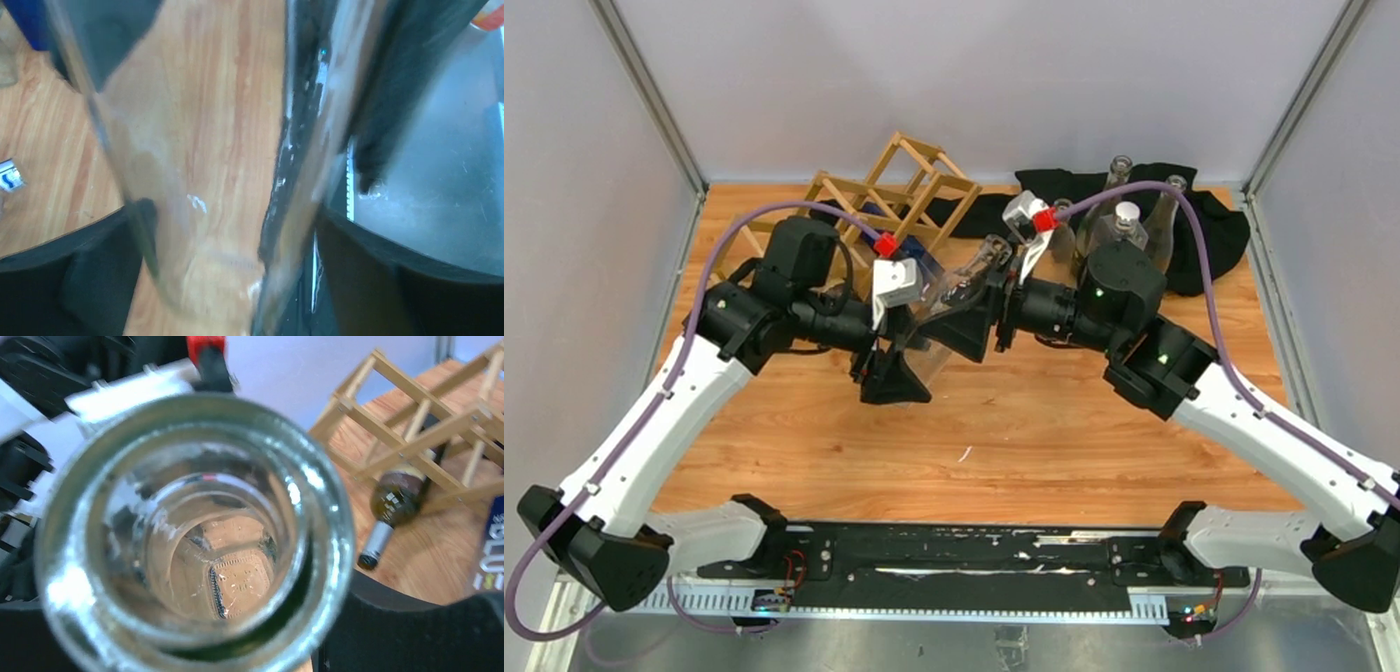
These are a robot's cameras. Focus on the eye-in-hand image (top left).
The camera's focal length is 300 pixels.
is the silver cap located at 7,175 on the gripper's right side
no
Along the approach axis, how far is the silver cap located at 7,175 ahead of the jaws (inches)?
4
